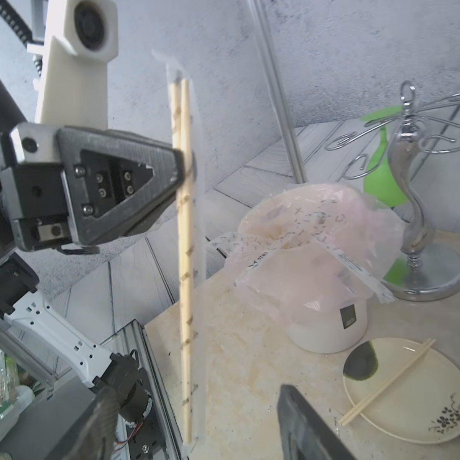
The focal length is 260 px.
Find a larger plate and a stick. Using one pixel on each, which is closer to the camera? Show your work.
Larger plate: pixel (422, 411), depth ≈ 34.7 cm
Stick: pixel (424, 349), depth ≈ 39.2 cm
Compare the depths: 34.7 < 39.2
Answer: larger plate
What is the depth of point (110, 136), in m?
0.129
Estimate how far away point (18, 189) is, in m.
0.142
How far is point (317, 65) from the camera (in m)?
0.680
